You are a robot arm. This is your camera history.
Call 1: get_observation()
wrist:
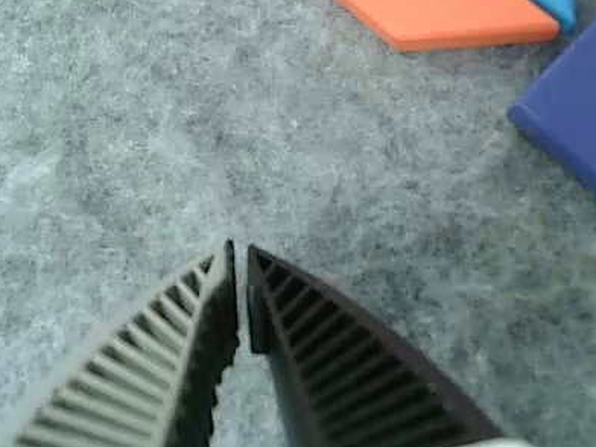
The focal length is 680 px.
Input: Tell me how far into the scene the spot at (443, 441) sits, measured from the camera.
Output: 0.084 m.
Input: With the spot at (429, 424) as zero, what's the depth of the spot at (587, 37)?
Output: 0.055 m.
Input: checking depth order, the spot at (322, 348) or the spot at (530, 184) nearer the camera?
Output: The spot at (322, 348).
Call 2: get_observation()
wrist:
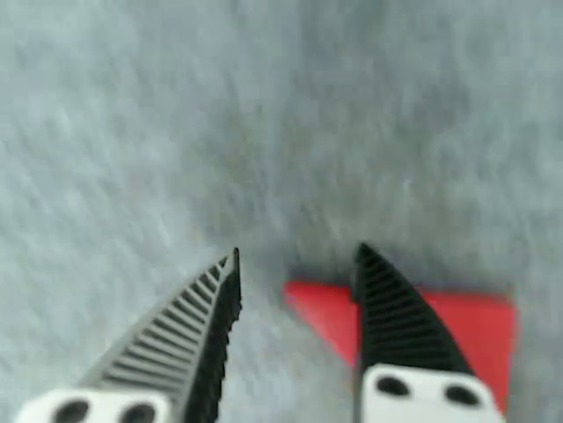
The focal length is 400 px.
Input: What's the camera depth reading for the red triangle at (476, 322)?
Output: 0.117 m.
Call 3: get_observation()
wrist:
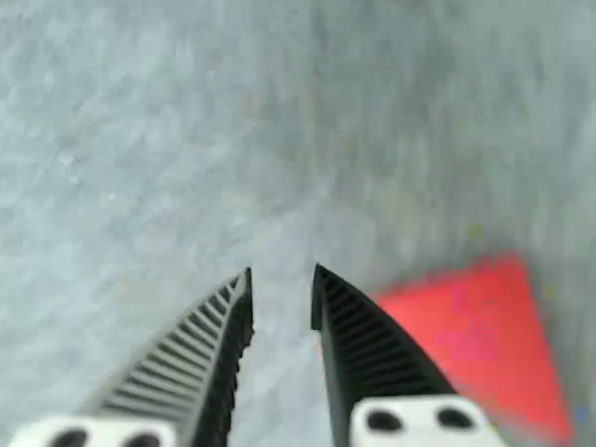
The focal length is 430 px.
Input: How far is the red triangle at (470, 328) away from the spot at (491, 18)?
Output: 0.109 m.
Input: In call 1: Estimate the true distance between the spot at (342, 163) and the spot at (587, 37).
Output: 0.058 m.
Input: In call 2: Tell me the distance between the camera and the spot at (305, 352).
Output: 0.128 m.
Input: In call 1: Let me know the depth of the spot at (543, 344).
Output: 0.142 m.
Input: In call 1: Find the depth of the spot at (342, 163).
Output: 0.151 m.
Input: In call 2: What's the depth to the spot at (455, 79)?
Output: 0.110 m.
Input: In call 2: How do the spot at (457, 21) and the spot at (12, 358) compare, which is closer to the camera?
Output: The spot at (457, 21).
